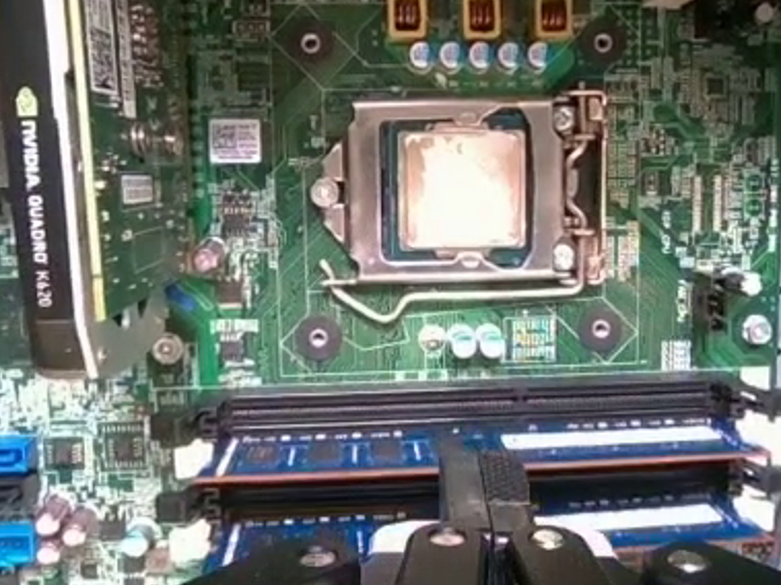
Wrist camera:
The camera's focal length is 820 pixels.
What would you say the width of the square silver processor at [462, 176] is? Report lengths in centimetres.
Probably around 3.2 cm.
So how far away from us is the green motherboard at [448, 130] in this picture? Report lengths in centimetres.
Somewhere near 20.5 cm.
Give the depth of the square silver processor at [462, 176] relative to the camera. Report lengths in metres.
That's 0.206 m.
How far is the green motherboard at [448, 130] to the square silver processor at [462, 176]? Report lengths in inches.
Best guess: 0.5 in.
